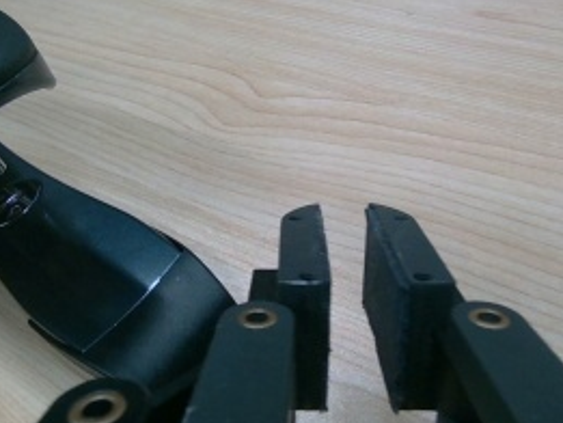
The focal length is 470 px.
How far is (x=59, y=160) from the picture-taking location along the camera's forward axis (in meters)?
0.23

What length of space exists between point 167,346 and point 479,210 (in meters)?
0.12

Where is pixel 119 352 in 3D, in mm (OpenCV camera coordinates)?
(-47, 41, 139)

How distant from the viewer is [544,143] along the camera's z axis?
0.591 ft

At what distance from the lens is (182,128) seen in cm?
23.1

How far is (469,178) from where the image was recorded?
0.18 m

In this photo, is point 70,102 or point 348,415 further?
point 70,102

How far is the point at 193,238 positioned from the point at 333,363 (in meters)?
0.07

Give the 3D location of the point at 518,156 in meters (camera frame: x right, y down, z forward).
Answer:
(0.093, -0.021, 0.178)

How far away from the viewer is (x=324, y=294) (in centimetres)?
7.4

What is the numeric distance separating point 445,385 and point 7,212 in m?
0.17

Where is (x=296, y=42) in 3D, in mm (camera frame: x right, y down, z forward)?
(9, -96, 266)

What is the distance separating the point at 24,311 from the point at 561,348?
0.17 m

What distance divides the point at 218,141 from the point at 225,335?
16.3 centimetres

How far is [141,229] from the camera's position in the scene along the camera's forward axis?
167 millimetres

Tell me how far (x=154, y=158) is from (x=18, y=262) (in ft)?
0.24

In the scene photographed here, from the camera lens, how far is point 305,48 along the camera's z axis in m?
0.26

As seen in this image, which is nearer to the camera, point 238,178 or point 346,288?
point 346,288

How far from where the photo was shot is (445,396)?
7.1 centimetres

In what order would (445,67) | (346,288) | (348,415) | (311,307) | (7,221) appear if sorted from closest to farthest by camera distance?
(311,307) < (348,415) < (346,288) < (7,221) < (445,67)

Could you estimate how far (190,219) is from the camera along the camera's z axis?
0.19 meters

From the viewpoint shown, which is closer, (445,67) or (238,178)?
(238,178)

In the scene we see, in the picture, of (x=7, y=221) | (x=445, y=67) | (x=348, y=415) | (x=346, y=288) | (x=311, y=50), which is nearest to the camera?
(x=348, y=415)
